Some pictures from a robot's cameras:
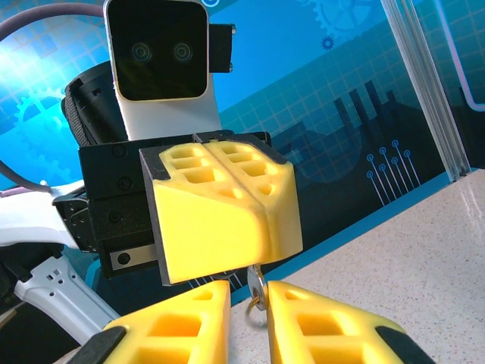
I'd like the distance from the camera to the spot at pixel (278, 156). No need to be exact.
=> Depth: 12 centimetres.
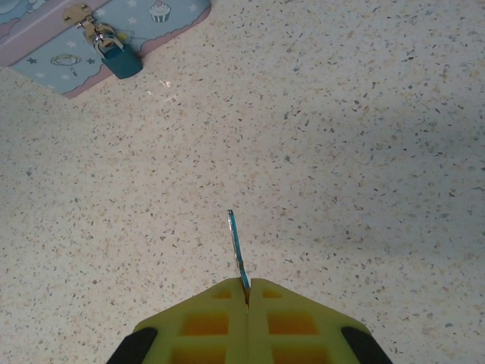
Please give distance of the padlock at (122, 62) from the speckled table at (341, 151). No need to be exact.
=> The distance is about 20 centimetres.
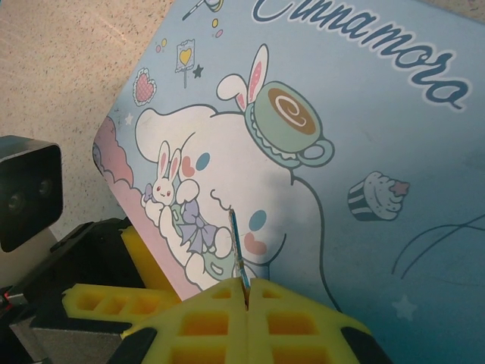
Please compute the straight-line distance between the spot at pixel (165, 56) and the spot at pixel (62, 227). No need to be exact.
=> Best guess: 24 centimetres.
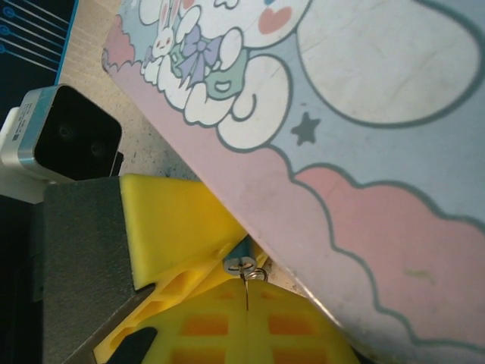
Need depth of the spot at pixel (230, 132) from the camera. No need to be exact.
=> Roughly 7 centimetres from the viewpoint.
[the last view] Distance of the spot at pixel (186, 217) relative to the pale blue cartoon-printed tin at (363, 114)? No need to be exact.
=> My estimate is 5 centimetres.
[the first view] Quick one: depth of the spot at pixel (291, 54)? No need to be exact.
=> It's 68 centimetres away.
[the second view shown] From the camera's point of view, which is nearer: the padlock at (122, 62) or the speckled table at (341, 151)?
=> The speckled table is nearer.
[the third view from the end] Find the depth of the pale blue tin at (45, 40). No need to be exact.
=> It's 22 centimetres away.
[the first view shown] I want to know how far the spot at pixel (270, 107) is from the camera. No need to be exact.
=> Maybe 71 centimetres.
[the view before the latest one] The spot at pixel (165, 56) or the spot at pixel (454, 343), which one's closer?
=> The spot at pixel (454, 343) is the nearer one.
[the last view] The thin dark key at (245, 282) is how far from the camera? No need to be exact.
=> Approximately 9 centimetres.
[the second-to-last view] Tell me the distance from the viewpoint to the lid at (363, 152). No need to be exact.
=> 9 centimetres or so.
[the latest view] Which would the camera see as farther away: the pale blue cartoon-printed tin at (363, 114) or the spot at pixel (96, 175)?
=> Farther: the spot at pixel (96, 175)
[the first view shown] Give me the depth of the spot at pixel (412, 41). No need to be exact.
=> About 68 centimetres from the camera.
